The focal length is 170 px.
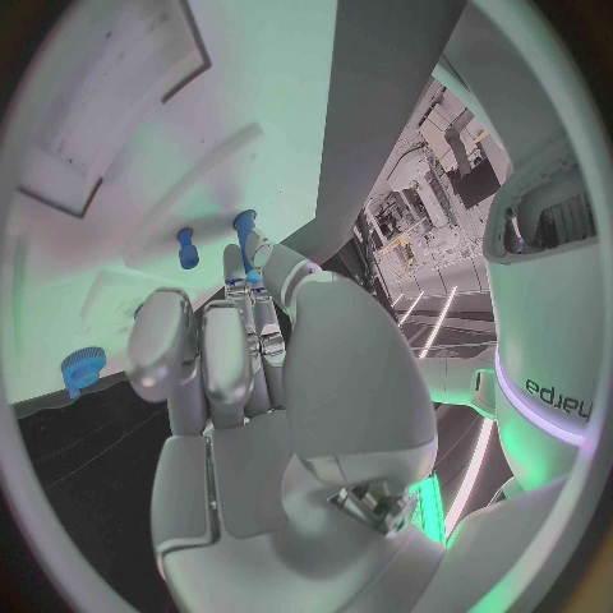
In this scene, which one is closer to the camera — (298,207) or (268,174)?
(268,174)

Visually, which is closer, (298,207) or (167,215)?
(167,215)

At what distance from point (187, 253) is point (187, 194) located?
30 millimetres

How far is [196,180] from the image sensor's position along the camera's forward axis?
7.8 cm

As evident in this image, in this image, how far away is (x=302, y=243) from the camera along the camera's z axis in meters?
0.310

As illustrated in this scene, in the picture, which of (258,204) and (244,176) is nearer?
(244,176)

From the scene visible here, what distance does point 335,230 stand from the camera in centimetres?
37.7

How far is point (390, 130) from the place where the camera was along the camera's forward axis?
14.7 centimetres

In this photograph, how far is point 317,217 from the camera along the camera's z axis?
252 mm

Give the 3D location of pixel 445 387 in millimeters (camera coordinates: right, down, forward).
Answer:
(342, 156, 305)

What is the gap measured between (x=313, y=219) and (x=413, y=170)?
9.081 ft

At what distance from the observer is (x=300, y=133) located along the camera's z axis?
0.098 meters

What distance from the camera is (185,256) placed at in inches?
3.73

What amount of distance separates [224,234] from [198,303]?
0.400 ft

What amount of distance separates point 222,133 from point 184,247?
0.200 ft

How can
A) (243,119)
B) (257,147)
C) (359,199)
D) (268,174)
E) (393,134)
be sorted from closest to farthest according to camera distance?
1. (243,119)
2. (257,147)
3. (268,174)
4. (393,134)
5. (359,199)

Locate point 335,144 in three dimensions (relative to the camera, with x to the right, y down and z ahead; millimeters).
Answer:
(32, -117, 129)

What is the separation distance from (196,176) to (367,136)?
166 millimetres

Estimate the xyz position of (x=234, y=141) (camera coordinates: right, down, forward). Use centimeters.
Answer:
(-3.7, -7.3, 7.5)

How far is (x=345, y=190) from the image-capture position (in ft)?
0.752

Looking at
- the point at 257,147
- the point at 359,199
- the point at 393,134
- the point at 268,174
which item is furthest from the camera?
the point at 359,199

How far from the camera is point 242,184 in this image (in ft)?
0.348

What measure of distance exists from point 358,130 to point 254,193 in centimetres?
11.0
